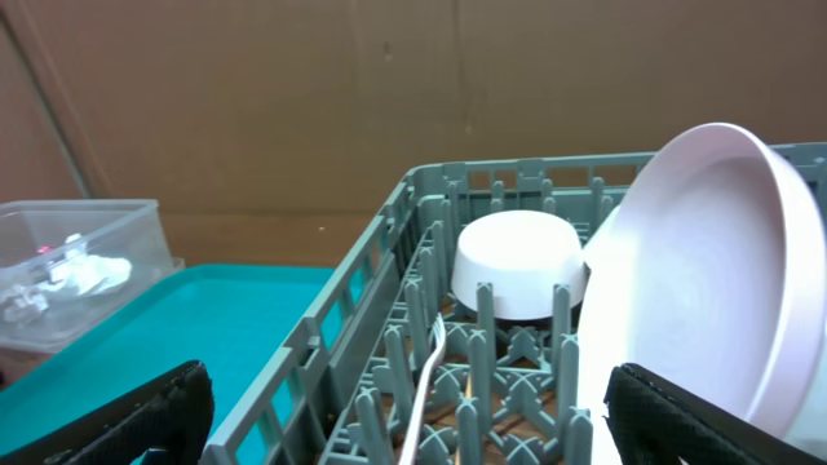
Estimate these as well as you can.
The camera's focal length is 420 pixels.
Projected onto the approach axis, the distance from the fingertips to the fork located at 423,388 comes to 14.8 centimetres.
